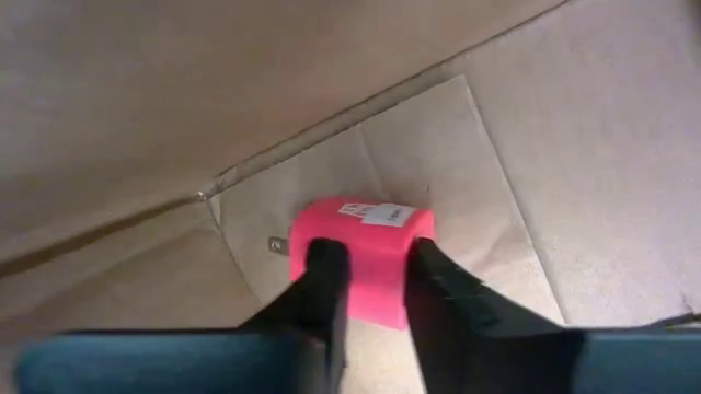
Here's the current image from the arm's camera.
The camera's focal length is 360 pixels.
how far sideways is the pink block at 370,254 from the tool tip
Left: 4 mm
